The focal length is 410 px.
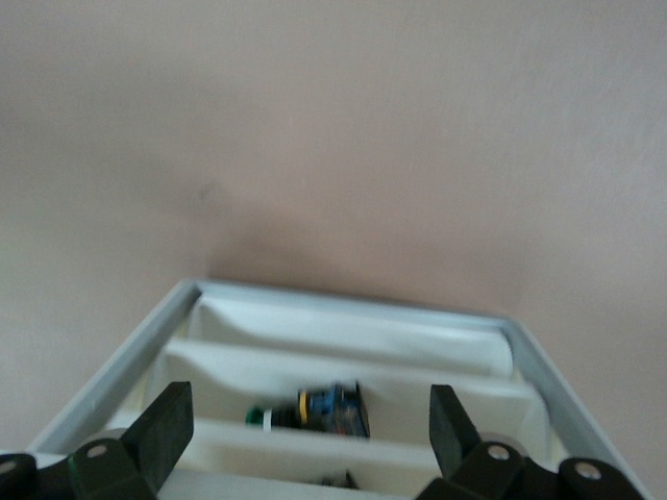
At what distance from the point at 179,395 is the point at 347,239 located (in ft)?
0.677

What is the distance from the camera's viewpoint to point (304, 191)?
313 millimetres

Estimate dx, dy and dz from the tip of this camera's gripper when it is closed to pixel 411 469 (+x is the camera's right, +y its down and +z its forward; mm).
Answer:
(47, 45, 35)

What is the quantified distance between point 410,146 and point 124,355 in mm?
235

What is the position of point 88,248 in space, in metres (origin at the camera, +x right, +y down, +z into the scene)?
(-0.215, -0.005, 0.346)

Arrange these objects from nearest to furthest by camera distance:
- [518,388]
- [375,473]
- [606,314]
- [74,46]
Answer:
1. [375,473]
2. [518,388]
3. [74,46]
4. [606,314]

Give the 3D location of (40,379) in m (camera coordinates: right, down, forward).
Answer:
(-0.301, 0.127, 0.406)

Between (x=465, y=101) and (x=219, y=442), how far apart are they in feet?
0.860

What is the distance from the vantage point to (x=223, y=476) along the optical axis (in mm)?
197

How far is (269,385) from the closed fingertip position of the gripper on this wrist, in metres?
0.115

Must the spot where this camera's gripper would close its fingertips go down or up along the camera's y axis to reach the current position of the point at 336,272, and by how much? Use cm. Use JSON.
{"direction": "up", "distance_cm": 4.7}

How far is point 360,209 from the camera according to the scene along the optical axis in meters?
0.315

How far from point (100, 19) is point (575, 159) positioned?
13.78 inches

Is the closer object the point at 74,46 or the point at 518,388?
the point at 518,388

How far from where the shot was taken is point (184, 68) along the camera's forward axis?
0.286m

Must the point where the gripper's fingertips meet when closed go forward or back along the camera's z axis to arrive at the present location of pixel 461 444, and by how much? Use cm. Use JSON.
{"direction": "back", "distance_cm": 4.9}

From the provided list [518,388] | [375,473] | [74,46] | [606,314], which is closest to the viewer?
[375,473]

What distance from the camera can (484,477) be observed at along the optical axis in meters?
0.094

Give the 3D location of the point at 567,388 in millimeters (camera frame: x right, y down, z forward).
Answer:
(149, 87, 259)

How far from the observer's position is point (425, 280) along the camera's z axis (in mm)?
334

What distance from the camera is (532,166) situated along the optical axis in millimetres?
294

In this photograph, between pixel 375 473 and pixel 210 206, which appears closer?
pixel 375 473

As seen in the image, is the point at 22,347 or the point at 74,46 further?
the point at 22,347

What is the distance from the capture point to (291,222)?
32.3 centimetres

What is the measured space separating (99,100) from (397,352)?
302 millimetres

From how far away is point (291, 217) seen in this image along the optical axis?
32.2 cm

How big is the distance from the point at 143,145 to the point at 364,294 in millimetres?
211
